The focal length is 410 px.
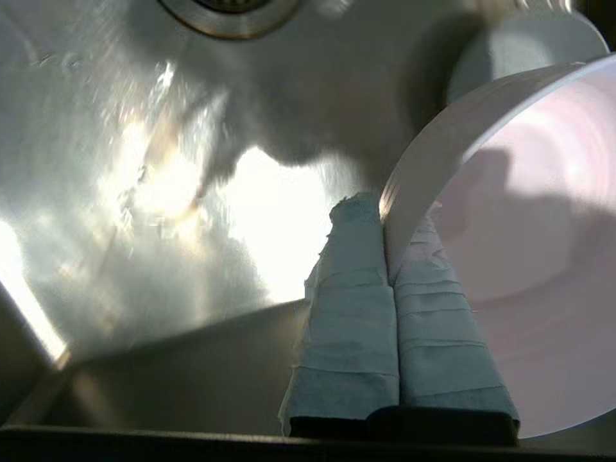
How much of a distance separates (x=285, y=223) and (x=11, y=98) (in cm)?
23.0

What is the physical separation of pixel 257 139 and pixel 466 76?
192mm

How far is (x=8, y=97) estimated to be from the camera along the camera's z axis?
12.99 inches

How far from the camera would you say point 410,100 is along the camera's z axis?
359mm

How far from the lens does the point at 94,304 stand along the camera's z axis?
15.28 inches

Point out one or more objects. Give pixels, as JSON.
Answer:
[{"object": "pink bowl", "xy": [577, 231]}]

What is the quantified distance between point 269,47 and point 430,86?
0.143 meters

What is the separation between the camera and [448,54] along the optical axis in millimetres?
351

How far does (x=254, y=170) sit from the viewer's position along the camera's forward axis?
14.44 inches

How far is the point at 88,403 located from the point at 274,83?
294mm

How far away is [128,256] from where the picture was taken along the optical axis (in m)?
0.380

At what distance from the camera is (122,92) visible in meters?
0.336

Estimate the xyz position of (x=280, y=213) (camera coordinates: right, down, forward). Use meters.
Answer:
(-0.024, -0.015, 0.375)

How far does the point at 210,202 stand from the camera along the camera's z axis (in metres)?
0.372

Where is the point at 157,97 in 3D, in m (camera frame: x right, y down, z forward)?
(-0.120, -0.107, 0.341)
